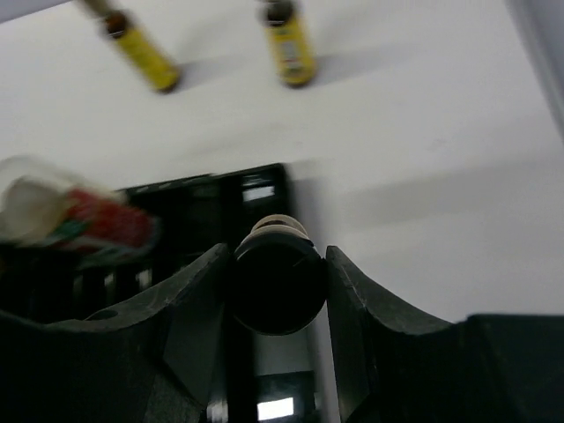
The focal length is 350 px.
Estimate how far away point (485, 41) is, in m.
0.39
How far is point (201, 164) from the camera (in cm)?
41.7
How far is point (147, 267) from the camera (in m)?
0.36
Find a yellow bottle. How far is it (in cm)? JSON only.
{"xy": [288, 41], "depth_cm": 33.9}
